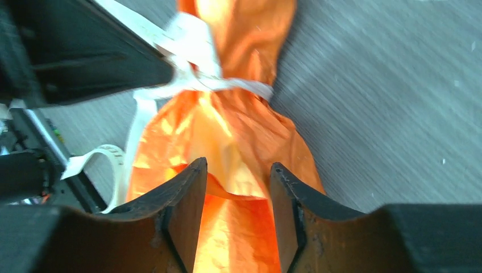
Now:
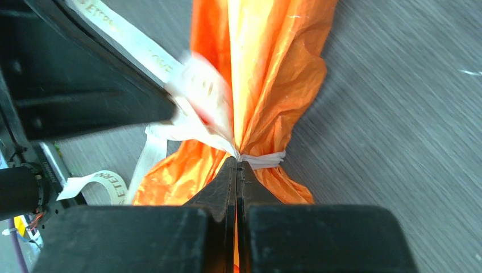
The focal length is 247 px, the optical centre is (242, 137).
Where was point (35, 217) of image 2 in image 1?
[42, 200]
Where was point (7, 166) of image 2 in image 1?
[9, 153]
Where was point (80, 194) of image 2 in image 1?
[83, 172]
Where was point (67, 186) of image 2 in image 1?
[70, 165]
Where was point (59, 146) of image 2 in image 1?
[59, 131]
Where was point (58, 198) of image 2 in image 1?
[62, 177]
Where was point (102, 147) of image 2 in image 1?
[99, 122]
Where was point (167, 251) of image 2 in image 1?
on the gripper
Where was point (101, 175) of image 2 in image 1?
[101, 147]
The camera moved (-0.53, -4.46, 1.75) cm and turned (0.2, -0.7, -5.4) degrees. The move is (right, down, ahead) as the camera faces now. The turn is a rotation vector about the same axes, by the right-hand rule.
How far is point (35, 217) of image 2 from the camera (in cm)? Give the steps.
Match in image 1: (42, 200)
Lens distortion: small
Corrected for the turn = (42, 200) rotated by (-0.2, 0.7, 5.4) degrees = (42, 181)
Shift in y = 181 - 217 = -36 px
Pixels from centre = 181 - 137 = 44 px
Depth = (focal length * move down - pixels from centre * move ahead) / shift = (247 * (-4.46) - 44 * 1.75) / (-36) = (-1101.62 - 77) / (-36) = -1178.62 / (-36) = 32.7 cm
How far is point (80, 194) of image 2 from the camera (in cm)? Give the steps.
Match in image 1: (83, 172)
Lens distortion: small
Corrected for the turn = (83, 172) rotated by (-0.2, 0.7, 5.4) degrees = (85, 158)
Shift in y = 158 - 194 = -36 px
Pixels from centre = 158 - 137 = 21 px
Depth = (focal length * move down - pixels from centre * move ahead) / shift = (247 * (-4.46) - 21 * 1.75) / (-36) = (-1101.62 - 36.75) / (-36) = -1138.37 / (-36) = 31.6 cm
